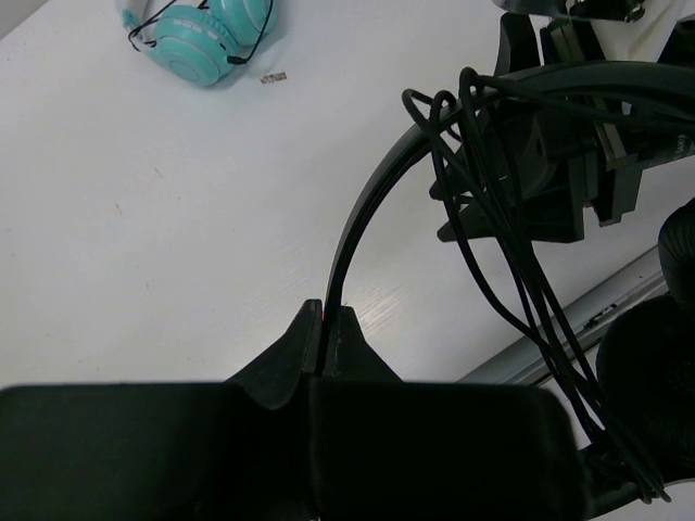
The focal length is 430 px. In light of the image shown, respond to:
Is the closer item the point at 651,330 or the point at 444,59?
the point at 651,330

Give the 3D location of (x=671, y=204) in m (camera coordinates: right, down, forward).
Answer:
(0.301, -0.056, 0.392)

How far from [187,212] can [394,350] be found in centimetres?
27.7

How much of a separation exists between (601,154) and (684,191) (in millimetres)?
307

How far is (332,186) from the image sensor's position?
455 millimetres

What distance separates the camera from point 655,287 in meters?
0.39

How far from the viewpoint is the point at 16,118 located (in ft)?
1.80

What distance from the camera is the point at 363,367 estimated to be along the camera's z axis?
88mm

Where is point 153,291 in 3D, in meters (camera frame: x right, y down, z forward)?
(-0.218, 0.030, 0.478)

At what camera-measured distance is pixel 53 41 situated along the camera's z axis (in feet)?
1.82

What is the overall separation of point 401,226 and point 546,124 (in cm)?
26.8

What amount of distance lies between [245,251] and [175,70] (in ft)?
0.71

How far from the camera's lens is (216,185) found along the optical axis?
0.48 m

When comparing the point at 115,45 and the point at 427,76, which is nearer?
the point at 427,76

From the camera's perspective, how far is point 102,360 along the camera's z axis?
1.567 ft

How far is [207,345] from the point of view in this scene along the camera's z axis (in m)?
0.46

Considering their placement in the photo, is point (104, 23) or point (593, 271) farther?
point (104, 23)
